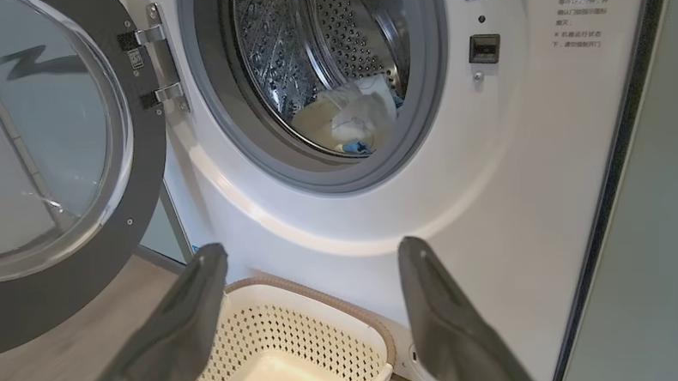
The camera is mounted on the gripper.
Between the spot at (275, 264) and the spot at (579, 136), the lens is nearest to the spot at (579, 136).
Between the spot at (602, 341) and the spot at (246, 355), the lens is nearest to the spot at (602, 341).
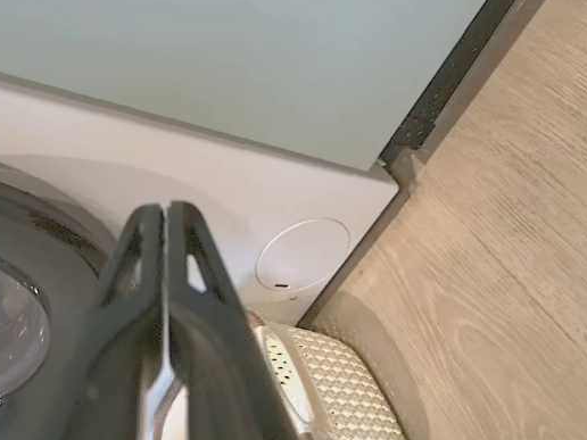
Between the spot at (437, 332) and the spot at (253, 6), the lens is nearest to the spot at (253, 6).
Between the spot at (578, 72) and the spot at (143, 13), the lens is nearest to the spot at (143, 13).
